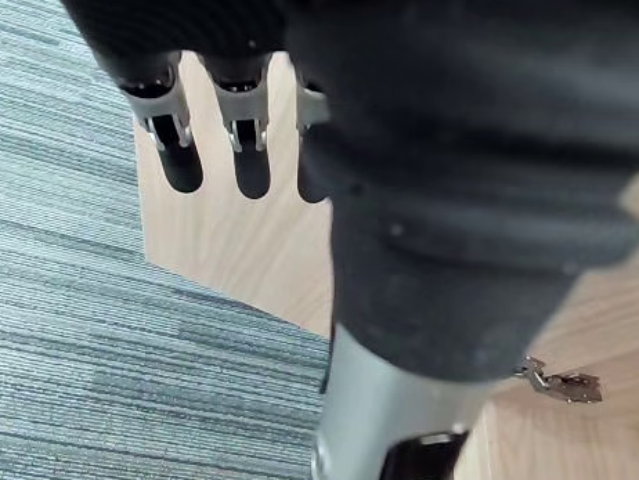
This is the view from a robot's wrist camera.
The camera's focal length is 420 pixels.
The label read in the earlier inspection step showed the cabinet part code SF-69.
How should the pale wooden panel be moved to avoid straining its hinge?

Swing it slowly and gently.

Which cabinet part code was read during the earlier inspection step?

The cabinet part code read earlier was SF-69.

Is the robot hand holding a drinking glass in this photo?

No, it is not.

Distance of the spot at pixel (x=80, y=252) relative to the metal hinge at (x=560, y=385)? (in inches) Digits only.

22.0

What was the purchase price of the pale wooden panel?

The price of the wooden panel cannot be determined from the photo.

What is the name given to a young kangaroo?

A young kangaroo is called a joey.

